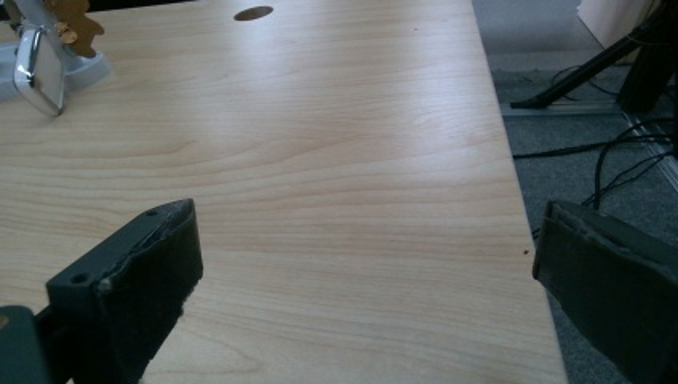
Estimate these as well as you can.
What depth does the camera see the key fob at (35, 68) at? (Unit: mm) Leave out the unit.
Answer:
277
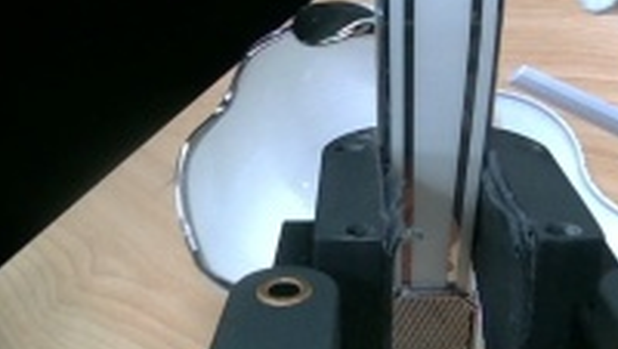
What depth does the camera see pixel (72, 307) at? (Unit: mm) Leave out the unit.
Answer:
409
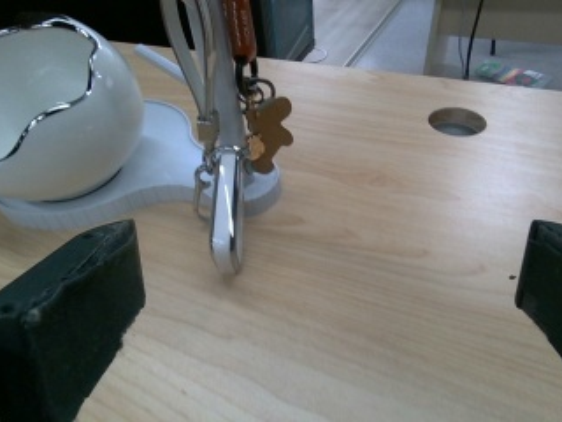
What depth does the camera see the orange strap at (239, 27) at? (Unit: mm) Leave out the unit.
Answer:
205
